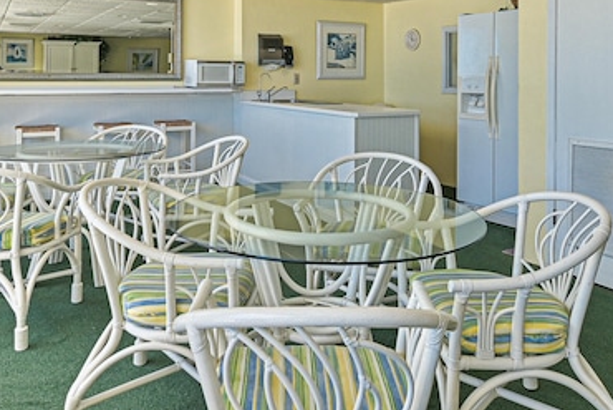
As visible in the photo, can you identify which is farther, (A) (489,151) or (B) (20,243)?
(A) (489,151)

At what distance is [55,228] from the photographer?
3180 millimetres

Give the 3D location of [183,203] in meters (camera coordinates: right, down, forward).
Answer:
(-0.48, -0.01, 2.53)

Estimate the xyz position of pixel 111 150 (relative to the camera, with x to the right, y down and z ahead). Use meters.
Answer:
(-1.24, -0.35, 4.15)

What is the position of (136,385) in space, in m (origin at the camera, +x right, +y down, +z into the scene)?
(-0.57, 0.60, 2.20)

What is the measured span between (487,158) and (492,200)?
14.2 inches

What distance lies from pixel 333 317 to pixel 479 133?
4.95m

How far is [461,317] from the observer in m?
1.75

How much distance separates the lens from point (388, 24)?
795 centimetres

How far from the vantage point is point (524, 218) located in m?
2.33

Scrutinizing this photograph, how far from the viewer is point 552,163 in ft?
13.6

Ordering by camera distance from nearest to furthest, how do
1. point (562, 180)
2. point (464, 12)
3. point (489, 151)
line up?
point (562, 180) → point (489, 151) → point (464, 12)

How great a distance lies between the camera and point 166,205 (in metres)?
2.76

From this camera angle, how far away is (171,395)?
253 cm

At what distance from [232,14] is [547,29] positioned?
13.4 ft

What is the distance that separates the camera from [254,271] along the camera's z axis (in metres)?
2.21

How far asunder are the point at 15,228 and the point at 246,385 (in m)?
1.93

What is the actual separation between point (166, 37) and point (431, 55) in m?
2.93

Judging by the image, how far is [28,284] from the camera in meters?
3.00

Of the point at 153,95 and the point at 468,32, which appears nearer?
the point at 468,32

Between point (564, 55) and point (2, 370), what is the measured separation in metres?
3.50

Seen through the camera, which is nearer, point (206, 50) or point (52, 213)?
point (52, 213)

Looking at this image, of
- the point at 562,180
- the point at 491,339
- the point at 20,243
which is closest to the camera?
the point at 491,339
